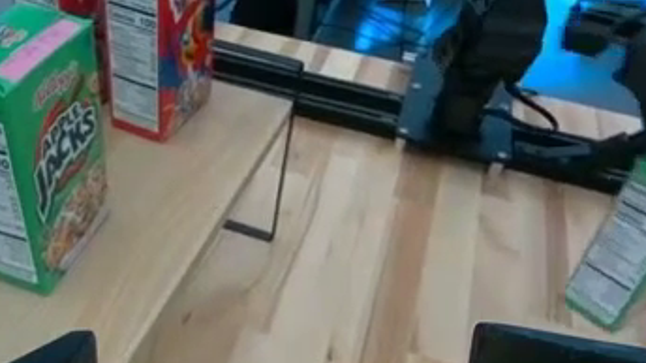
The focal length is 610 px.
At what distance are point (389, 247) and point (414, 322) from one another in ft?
0.302

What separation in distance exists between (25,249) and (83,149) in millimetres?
57

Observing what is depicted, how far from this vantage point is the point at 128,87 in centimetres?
38.8

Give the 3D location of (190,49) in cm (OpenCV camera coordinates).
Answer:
(-8.7, -8.5, 39.9)

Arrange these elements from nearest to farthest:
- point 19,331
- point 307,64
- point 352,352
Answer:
point 19,331, point 352,352, point 307,64

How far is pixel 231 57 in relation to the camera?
2.624 feet

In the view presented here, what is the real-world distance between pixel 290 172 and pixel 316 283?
160 millimetres

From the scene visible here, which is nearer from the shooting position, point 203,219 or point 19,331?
point 19,331

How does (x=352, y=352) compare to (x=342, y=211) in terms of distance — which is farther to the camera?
(x=342, y=211)

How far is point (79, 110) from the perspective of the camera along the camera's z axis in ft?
0.922

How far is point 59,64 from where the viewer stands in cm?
25.4

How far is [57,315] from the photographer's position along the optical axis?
0.947 ft

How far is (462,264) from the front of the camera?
59.8cm

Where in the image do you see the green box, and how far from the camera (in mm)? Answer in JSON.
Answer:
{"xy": [643, 241], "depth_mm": 427}

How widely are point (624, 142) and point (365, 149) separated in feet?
0.895

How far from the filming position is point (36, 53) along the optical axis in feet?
0.801

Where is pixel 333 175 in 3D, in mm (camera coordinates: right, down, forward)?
(9, -5, 675)

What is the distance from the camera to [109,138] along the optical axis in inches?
16.16
